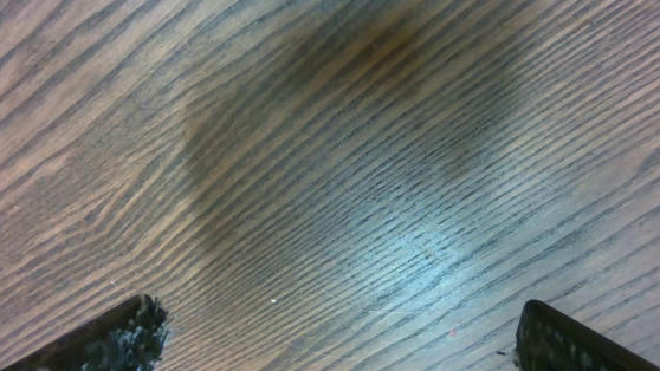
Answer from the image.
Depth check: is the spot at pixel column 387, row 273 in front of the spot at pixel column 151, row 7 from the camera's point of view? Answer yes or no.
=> no
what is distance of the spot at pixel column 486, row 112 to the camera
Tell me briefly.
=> That's 0.117 m.
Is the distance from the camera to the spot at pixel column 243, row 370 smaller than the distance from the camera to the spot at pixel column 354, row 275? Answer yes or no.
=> no
